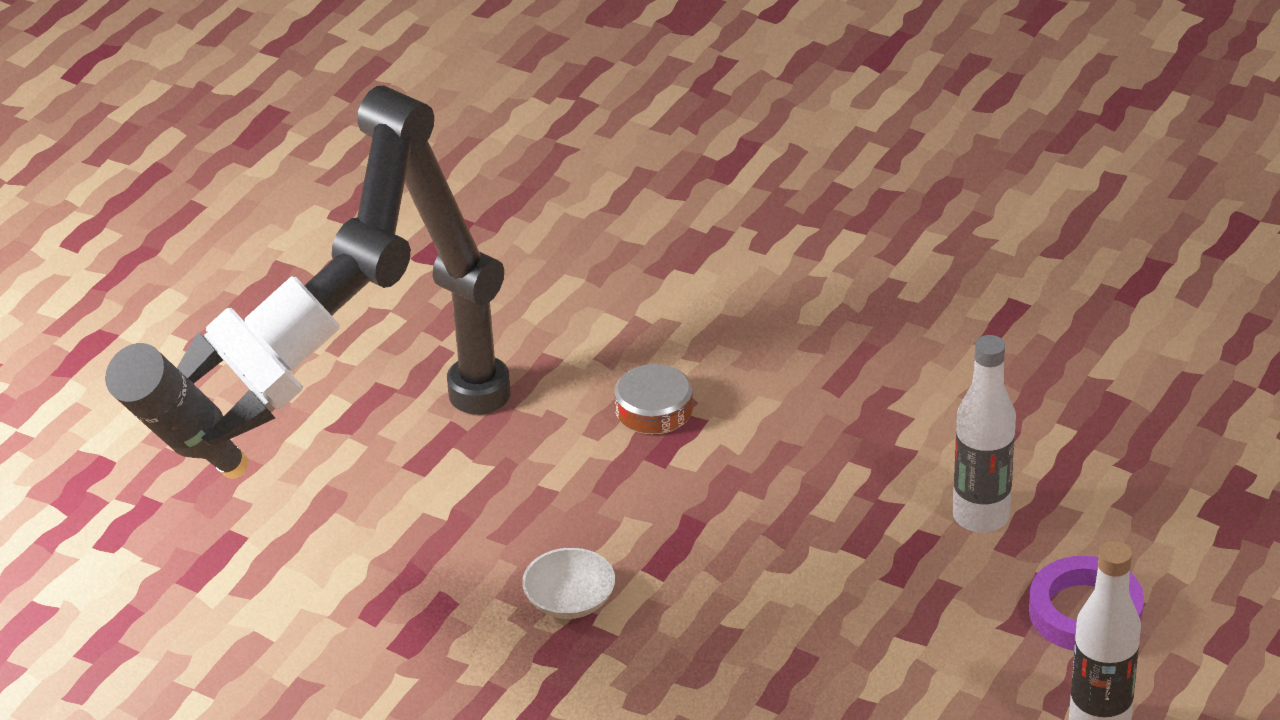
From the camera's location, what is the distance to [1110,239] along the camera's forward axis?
11.577 feet

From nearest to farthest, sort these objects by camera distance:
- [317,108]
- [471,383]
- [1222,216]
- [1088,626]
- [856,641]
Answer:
[1088,626], [856,641], [471,383], [1222,216], [317,108]

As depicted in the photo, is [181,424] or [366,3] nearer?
[181,424]

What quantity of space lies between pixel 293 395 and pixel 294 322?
74 millimetres

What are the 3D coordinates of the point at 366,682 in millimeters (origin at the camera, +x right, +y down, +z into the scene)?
(-273, 322, 3032)

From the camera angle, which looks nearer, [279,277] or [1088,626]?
[1088,626]

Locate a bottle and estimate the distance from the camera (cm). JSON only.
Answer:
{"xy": [984, 443], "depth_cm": 308.4}

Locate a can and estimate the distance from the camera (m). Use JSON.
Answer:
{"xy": [653, 399], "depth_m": 3.289}

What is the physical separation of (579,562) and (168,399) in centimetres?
50.2

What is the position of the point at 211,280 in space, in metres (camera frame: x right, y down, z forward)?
(-0.498, -0.092, 3.529)

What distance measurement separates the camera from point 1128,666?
9.419ft

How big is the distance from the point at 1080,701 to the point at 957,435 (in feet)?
1.094

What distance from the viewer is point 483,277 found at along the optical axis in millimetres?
3217

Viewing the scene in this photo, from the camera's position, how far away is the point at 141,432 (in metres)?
3.331

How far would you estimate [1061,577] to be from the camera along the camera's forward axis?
10.115 ft

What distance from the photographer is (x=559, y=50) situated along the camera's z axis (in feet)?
12.666

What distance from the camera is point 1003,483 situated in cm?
312.8

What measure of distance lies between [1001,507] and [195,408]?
845 millimetres

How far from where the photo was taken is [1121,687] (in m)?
2.885
